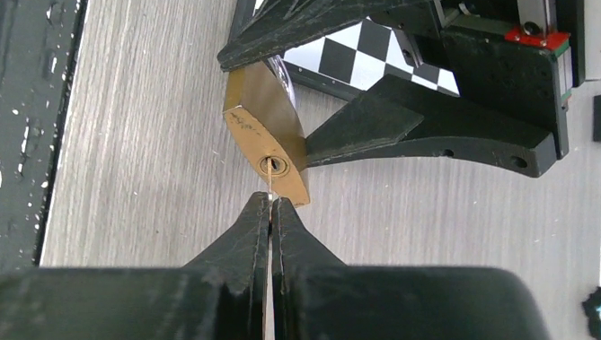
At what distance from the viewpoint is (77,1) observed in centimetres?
28.5

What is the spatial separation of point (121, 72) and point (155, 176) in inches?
3.44

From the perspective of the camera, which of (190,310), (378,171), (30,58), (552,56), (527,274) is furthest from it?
(527,274)

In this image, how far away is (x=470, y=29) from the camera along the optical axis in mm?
160

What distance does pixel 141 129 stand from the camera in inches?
12.02

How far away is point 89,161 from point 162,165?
2.14 inches

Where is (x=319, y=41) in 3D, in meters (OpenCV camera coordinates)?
(0.017, -0.119, 0.358)

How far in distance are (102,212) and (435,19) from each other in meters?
0.263

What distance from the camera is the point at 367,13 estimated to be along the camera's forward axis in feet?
0.467

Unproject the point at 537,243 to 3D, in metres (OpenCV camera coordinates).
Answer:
(0.309, 0.096, 0.525)

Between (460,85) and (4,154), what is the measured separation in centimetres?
29.7

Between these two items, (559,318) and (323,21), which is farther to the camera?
(559,318)

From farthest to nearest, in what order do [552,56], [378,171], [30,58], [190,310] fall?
1. [378,171]
2. [30,58]
3. [552,56]
4. [190,310]

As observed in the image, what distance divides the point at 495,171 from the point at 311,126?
0.856 feet

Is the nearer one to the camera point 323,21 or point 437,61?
point 323,21

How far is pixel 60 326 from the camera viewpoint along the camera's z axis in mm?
31

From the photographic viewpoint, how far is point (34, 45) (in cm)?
27.2

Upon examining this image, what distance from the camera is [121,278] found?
0.111 feet

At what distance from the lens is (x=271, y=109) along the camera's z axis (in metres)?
0.182

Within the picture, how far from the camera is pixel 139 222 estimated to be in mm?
304

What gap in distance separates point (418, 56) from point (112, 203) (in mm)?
242

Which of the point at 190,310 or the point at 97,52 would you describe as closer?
the point at 190,310

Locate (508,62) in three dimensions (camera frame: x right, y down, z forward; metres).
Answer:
(0.080, -0.042, 0.153)
